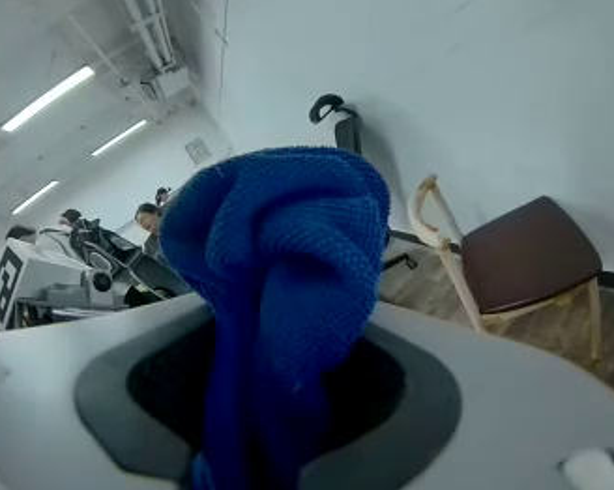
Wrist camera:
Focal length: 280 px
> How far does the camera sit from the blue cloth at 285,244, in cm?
7.5
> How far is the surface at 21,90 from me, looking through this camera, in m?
2.061
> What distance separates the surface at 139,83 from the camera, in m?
3.250
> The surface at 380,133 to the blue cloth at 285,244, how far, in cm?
141.4
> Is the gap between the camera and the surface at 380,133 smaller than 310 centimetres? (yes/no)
Yes.
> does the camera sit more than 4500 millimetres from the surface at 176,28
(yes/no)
No.
